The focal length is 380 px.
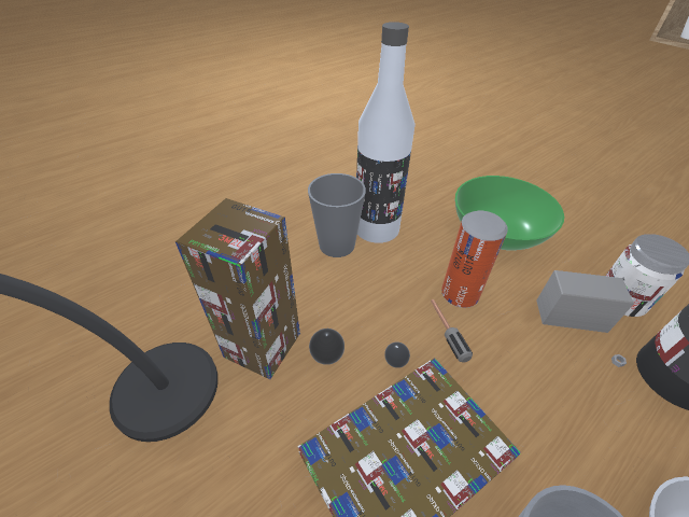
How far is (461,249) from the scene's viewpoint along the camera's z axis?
18.19 inches

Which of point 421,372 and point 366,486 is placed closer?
point 366,486

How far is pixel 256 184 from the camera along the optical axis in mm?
730

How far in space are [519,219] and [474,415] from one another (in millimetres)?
375

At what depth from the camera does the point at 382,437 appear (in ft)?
1.27

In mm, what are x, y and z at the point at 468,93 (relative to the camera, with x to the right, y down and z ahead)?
(343, -456, 1047)

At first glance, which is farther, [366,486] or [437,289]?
[437,289]

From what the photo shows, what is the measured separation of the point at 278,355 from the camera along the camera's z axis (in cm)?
44.8

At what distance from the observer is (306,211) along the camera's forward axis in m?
0.67

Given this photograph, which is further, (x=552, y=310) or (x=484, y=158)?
(x=484, y=158)

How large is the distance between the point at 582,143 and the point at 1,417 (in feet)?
3.61

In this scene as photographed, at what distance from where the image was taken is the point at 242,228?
342 mm

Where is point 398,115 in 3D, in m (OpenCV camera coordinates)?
(0.068, -0.180, 0.478)

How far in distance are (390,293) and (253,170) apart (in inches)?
15.85

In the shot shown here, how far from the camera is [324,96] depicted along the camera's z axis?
1.02m

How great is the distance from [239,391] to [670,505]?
44.0 cm

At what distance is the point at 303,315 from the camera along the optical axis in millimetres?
515
